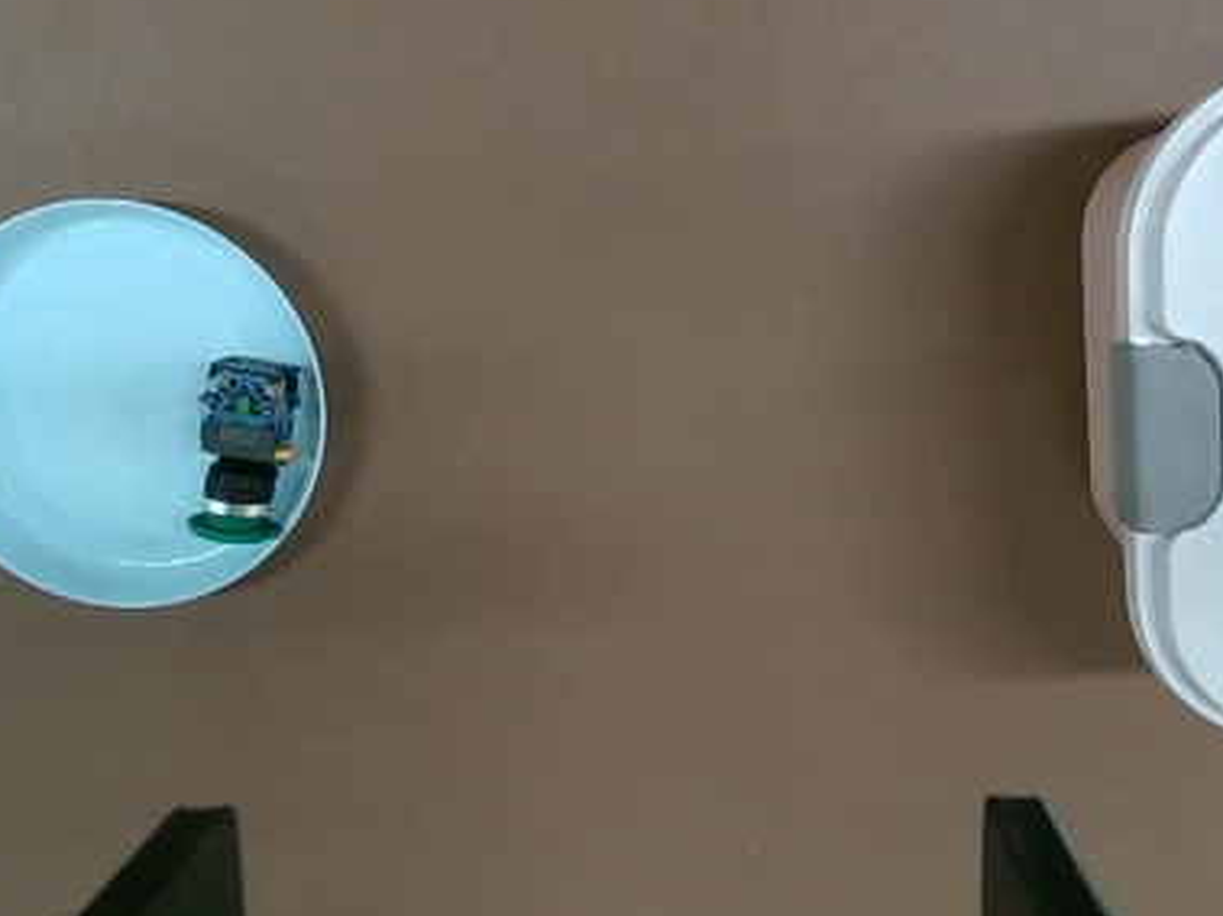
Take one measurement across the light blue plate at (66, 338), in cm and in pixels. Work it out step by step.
Real size ≈ 18.3 cm
Edges: (114, 202), (114, 606)
Apparent size = 606 - 202 = 404 px
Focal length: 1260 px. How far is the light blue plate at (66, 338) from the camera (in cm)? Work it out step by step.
Depth = focal length × real size / apparent size = 1260 × 18.3 / 404 = 57.1 cm
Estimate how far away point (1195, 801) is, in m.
0.606
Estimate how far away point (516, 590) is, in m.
0.584
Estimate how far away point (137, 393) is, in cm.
56.5
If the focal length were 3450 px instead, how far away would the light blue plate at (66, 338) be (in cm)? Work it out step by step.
Depth = focal length × real size / apparent size = 3450 × 18.3 / 404 = 156.3 cm
